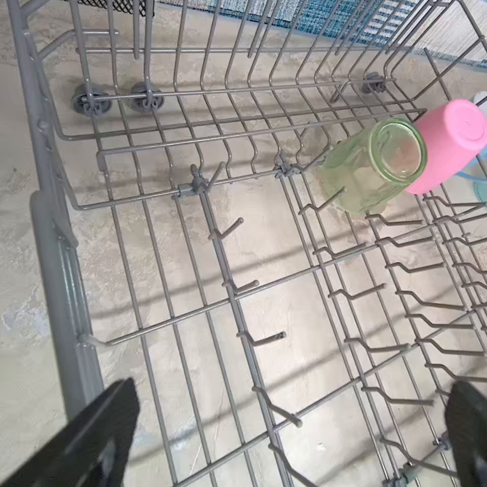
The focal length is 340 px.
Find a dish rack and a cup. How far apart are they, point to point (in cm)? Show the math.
Dish rack: at (461, 330), depth ~ 44.8 cm
Cup: at (454, 128), depth ~ 35.8 cm
Difference in the image plane ~ 23.5 cm
Depth difference = 44.8 - 35.8 = 9.0 cm
Total distance = sqrt(difference in the image plane**2 + depth difference**2) = sqrt(23.5**2 + 9.0**2) = 25.2 cm
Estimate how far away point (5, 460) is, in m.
0.247
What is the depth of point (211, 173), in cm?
38.3
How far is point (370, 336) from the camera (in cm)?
38.9
